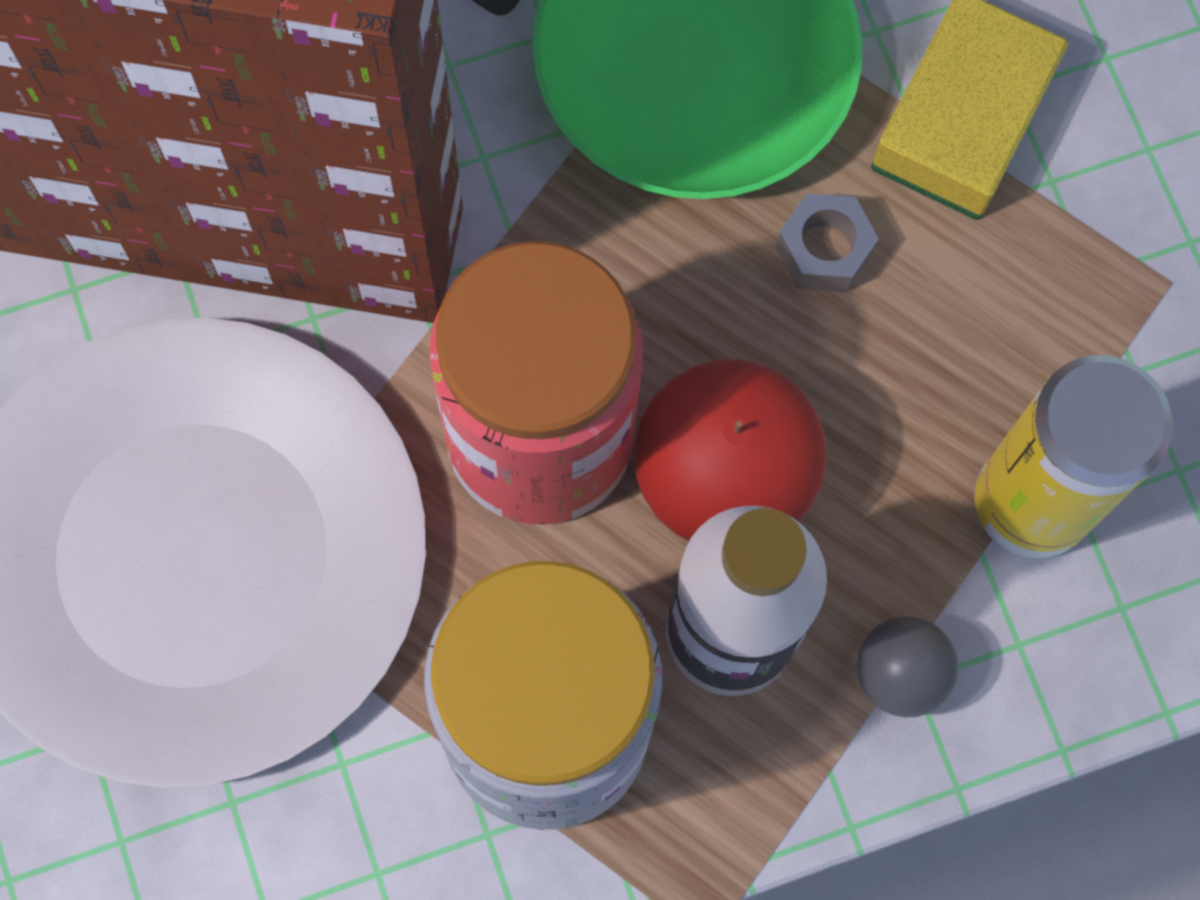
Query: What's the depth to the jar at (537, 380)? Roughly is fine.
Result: About 80 centimetres
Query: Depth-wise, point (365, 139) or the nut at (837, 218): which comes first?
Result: Point (365, 139)
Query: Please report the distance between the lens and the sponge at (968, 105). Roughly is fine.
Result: About 96 centimetres
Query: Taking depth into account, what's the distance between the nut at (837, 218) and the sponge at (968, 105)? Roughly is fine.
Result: About 8 centimetres
